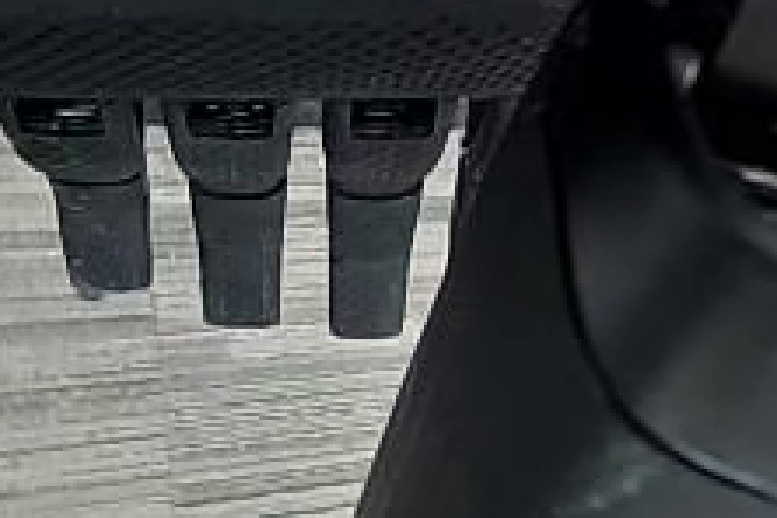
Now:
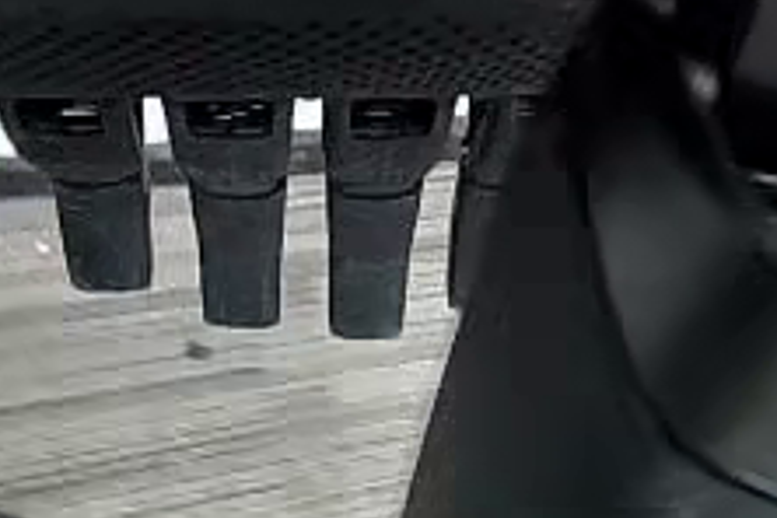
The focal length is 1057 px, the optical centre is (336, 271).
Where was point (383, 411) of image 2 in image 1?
[276, 370]
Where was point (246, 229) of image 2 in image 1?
on the gripper
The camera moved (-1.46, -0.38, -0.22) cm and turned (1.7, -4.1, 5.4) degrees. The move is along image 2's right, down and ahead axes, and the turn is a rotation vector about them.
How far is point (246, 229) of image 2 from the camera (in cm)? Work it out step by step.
Same point in image 1: it moves with the camera, so can't triangulate
Estimated depth ≈ 16.2 cm
